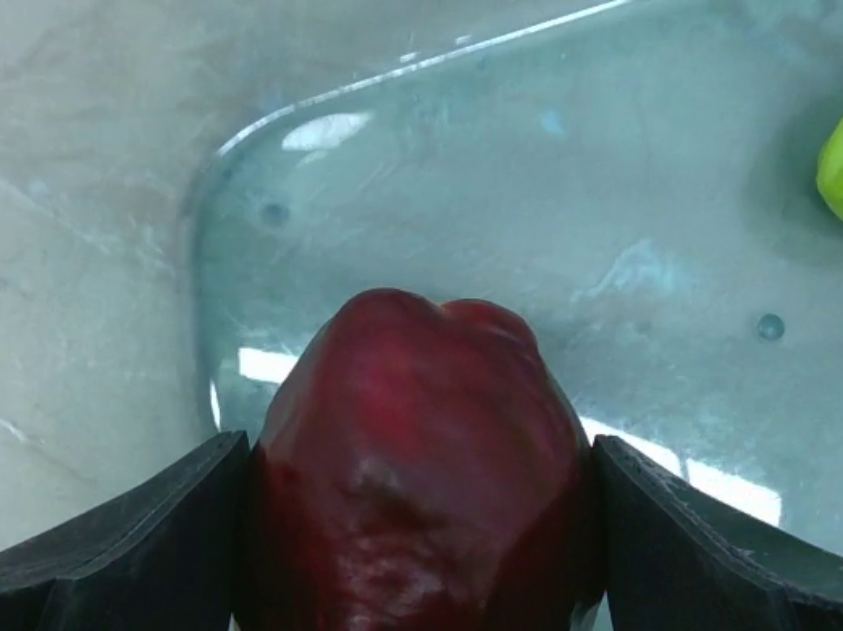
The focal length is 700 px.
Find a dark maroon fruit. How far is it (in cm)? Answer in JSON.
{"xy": [419, 488], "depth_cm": 10.8}
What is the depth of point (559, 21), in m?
0.187
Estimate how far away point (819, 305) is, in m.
0.186
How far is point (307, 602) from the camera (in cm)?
10.8
